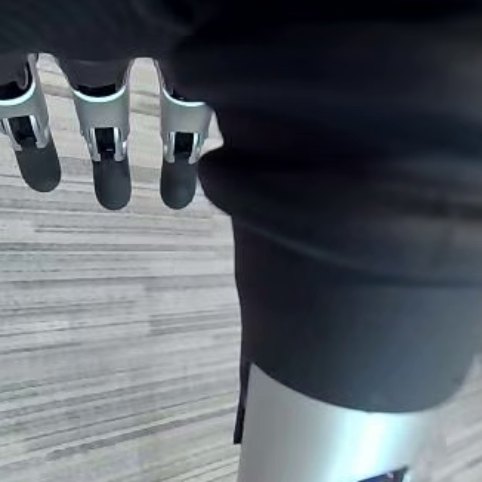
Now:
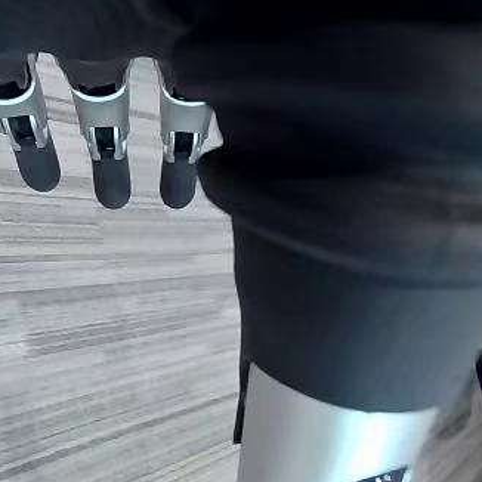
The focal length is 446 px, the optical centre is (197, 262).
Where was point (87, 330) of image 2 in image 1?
[198, 315]
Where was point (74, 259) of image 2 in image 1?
[189, 251]
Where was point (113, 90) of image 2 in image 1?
on the gripper
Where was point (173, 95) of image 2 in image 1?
on the gripper
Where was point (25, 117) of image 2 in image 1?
on the gripper
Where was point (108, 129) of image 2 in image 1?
on the gripper
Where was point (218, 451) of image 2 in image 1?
hidden
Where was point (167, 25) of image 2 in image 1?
on the gripper
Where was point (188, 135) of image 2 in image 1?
on the gripper
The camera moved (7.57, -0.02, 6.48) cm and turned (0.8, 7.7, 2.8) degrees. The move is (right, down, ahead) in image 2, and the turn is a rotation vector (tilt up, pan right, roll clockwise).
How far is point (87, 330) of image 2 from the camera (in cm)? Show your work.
Same point in image 1: (198, 315)
Lens distortion: small
With the camera's turn undone = (198, 315) rotated by (-0.8, -7.7, -2.8) degrees = (140, 323)
Parallax in x = 140 - 87 = 53 px
Pixels from centre = 140 - 197 = -57 px
Depth = (focal length * move right - pixels from centre * move ahead) / parallax = (446 * 7.57 - (-57) * 6.48) / 53 = (3376.22 - (-369.36)) / 53 = 3745.58 / 53 = 70.7 cm
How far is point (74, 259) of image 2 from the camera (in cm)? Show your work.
Same point in image 1: (189, 251)
Lens distortion: small
With the camera's turn undone = (189, 251) rotated by (-0.8, -7.7, -2.8) degrees = (128, 259)
Parallax in x = 128 - 74 = 54 px
Pixels from centre = 128 - 197 = -69 px
Depth = (focal length * move right - pixels from centre * move ahead) / parallax = (446 * 7.57 - (-69) * 6.48) / 54 = (3376.22 - (-447.12)) / 54 = 3823.34 / 54 = 70.8 cm
